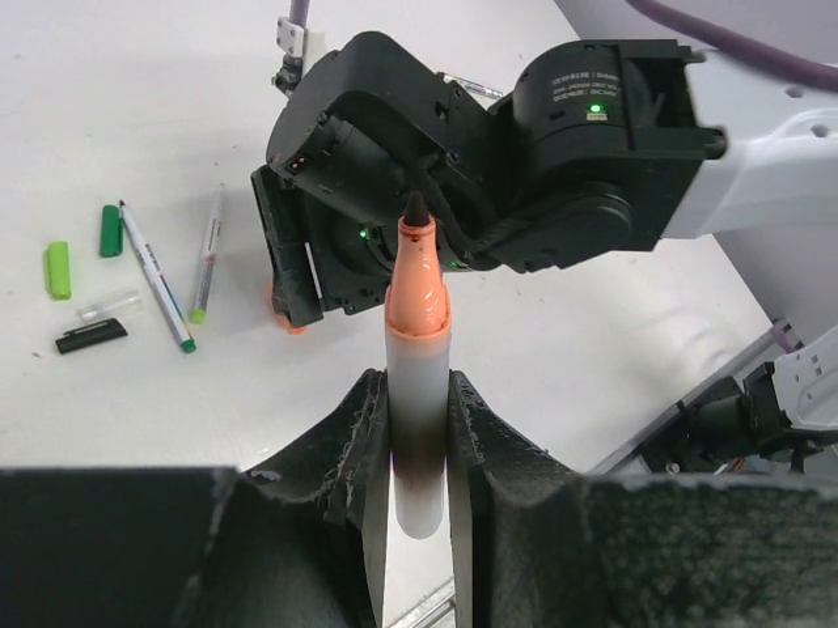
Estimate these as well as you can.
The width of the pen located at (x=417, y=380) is 1.4 centimeters.
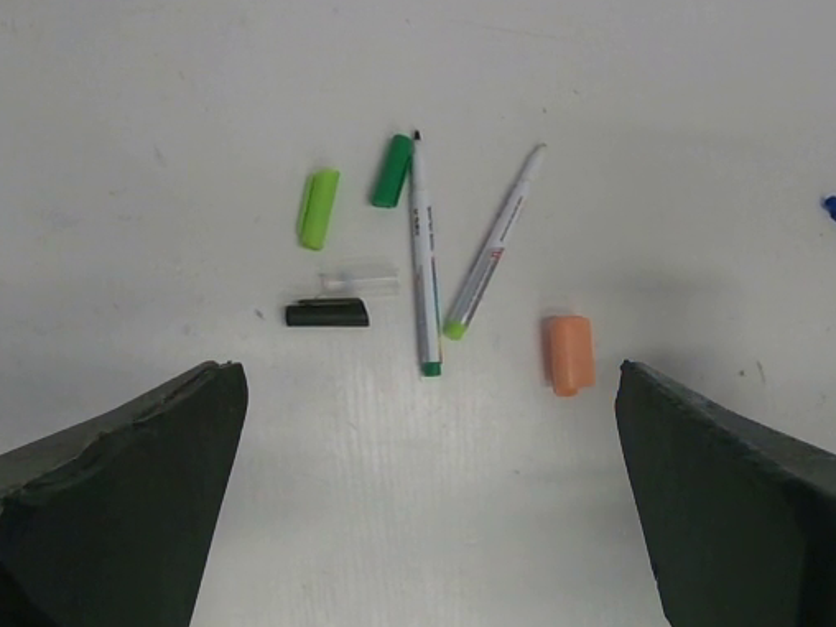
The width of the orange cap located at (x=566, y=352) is 2.6 centimeters.
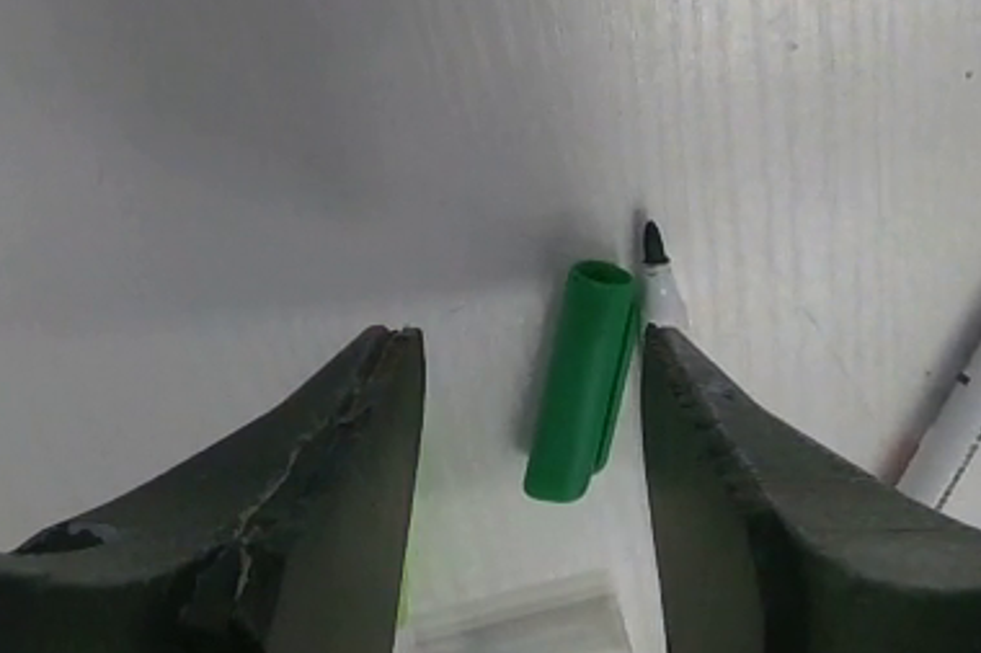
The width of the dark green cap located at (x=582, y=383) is 1.4 centimeters.
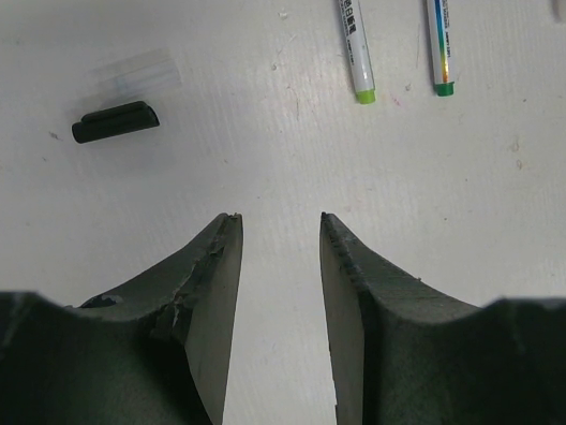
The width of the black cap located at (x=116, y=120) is 1.4 centimeters.
